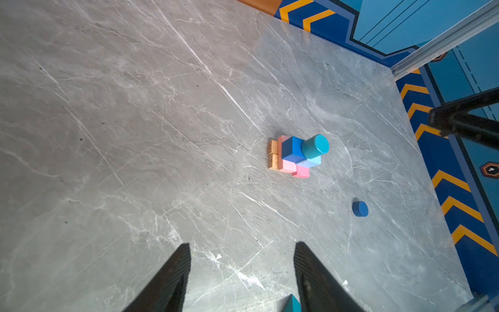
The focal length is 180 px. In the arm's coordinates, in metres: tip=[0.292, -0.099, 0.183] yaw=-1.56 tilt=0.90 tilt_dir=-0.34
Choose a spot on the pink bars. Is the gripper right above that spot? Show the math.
Pink bars: at (286, 165)
Going straight down, the gripper lands at: (191, 235)
Error right in the image ≈ 0.145 m
Error up in the image ≈ 0.102 m
Image right, in the arm's axes = (cos(yaw), sin(yaw)) = (cos(-1.56), sin(-1.56)) = (0.011, -1.000)
Image up, in the arm's axes = (-sin(yaw), cos(yaw)) = (1.000, 0.011)
Move = error right · image right + error up · image up = 0.145 · (0.011, -1.000) + 0.102 · (1.000, 0.011) = (0.104, -0.144) m
New position = tip + move = (0.292, -0.099) + (0.104, -0.144) = (0.396, -0.243) m
Distance to move = √(0.104² + (-0.144)²) = 0.178 m
Lined up (within 0.02 m)? 0.178 ≥ 0.02, so no
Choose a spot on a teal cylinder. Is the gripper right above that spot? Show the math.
Teal cylinder: at (315, 145)
Going straight down, the gripper lands at: (191, 235)
Error right in the image ≈ 0.152 m
Error up in the image ≈ 0.114 m
Image right, in the arm's axes = (cos(yaw), sin(yaw)) = (cos(-1.56), sin(-1.56)) = (0.011, -1.000)
Image up, in the arm's axes = (-sin(yaw), cos(yaw)) = (1.000, 0.011)
Move = error right · image right + error up · image up = 0.152 · (0.011, -1.000) + 0.114 · (1.000, 0.011) = (0.116, -0.151) m
New position = tip + move = (0.292, -0.099) + (0.116, -0.151) = (0.408, -0.250) m
Distance to move = √(0.116² + (-0.151)²) = 0.190 m
Lined up (within 0.02 m)? 0.190 ≥ 0.02, so no
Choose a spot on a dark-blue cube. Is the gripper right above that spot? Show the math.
Dark-blue cube: at (291, 148)
Going straight down, the gripper lands at: (191, 235)
Error right in the image ≈ 0.135 m
Error up in the image ≈ 0.120 m
Image right, in the arm's axes = (cos(yaw), sin(yaw)) = (cos(-1.56), sin(-1.56)) = (0.011, -1.000)
Image up, in the arm's axes = (-sin(yaw), cos(yaw)) = (1.000, 0.011)
Move = error right · image right + error up · image up = 0.135 · (0.011, -1.000) + 0.120 · (1.000, 0.011) = (0.121, -0.134) m
New position = tip + move = (0.292, -0.099) + (0.121, -0.134) = (0.413, -0.233) m
Distance to move = √(0.121² + (-0.134)²) = 0.181 m
Lined up (within 0.02 m)? 0.181 ≥ 0.02, so no
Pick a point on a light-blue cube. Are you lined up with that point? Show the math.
Light-blue cube: at (310, 162)
Going straight down, the gripper lands at: (191, 235)
Error right in the image ≈ 0.174 m
Error up in the image ≈ 0.103 m
Image right, in the arm's axes = (cos(yaw), sin(yaw)) = (cos(-1.56), sin(-1.56)) = (0.011, -1.000)
Image up, in the arm's axes = (-sin(yaw), cos(yaw)) = (1.000, 0.011)
Move = error right · image right + error up · image up = 0.174 · (0.011, -1.000) + 0.103 · (1.000, 0.011) = (0.105, -0.173) m
New position = tip + move = (0.292, -0.099) + (0.105, -0.173) = (0.397, -0.272) m
Distance to move = √(0.105² + (-0.173)²) = 0.202 m
Lined up (within 0.02 m)? 0.202 ≥ 0.02, so no
